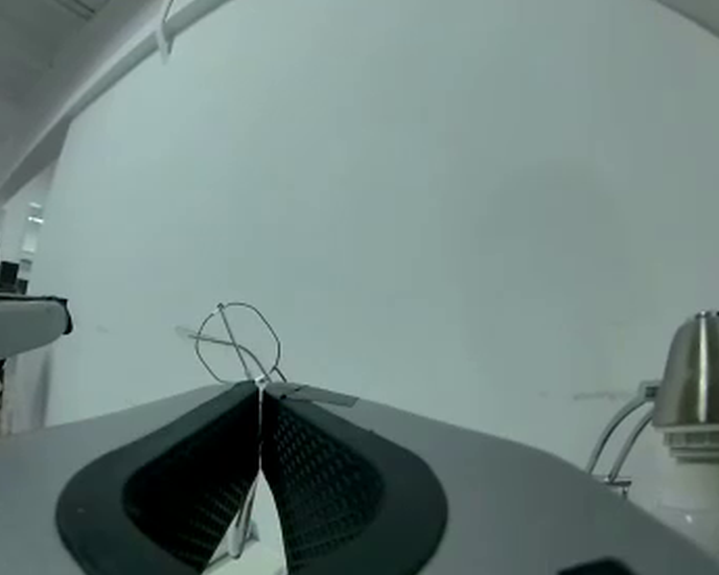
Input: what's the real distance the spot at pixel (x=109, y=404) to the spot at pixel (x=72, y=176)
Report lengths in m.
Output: 1.066m
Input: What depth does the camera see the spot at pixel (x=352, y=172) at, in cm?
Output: 47.9cm
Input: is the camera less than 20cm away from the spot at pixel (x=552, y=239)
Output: Nope
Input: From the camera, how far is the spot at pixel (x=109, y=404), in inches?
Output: 25.1in
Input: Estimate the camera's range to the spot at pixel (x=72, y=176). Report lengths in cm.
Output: 95.5cm
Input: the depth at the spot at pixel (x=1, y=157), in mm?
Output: 2017mm
